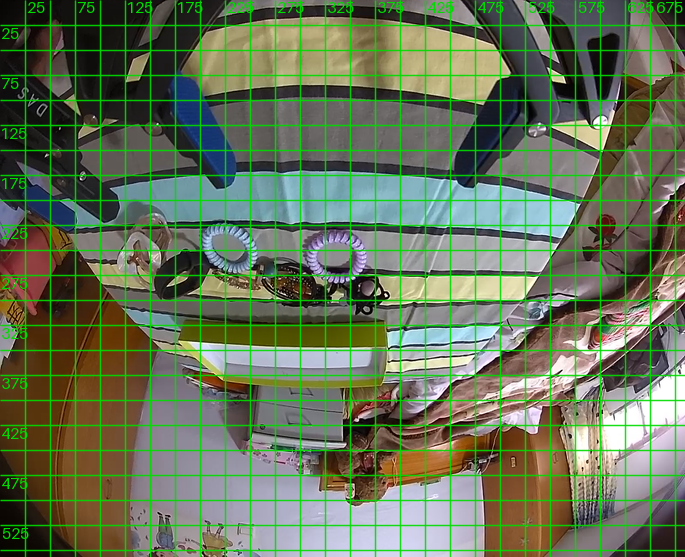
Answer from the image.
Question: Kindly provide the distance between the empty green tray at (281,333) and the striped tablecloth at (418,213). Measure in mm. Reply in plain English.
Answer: The distance of the empty green tray at (281,333) from the striped tablecloth at (418,213) is about 207 millimeters.

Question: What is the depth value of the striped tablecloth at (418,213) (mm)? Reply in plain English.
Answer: In camera coordinates, the striped tablecloth at (418,213) has a depth of 197 millimeters.

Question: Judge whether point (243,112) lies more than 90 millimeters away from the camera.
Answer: yes

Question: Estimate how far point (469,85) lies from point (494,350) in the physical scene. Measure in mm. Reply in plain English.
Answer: Measured point to point, point (494,350) and point (469,85) are 592 millimeters apart.

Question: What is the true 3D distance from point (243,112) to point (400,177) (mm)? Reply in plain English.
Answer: The straight-line distance between point (243,112) and point (400,177) is 114 millimeters.

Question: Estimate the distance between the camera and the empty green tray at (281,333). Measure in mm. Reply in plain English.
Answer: From the viewpoint of this photo, the empty green tray at (281,333) is 298 millimeters away.

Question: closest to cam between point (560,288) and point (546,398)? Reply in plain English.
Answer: Comparing point (560,288) and point (546,398), the smaller distance from the camera belongs to point (560,288).

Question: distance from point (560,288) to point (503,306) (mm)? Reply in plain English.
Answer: The real-world distance between point (560,288) and point (503,306) is approximately 243 millimeters.

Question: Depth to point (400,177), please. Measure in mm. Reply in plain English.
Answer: From the look of it, point (400,177) is 174 millimeters from the camera.

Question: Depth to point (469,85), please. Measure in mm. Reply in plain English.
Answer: From the lens, point (469,85) is about 122 millimeters away.

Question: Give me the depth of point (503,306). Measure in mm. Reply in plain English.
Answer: The camera depth at point (503,306) is 294 millimeters.

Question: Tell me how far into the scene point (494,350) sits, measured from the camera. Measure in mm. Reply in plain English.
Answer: Along the camera's viewing axis, point (494,350) is 534 millimeters out.

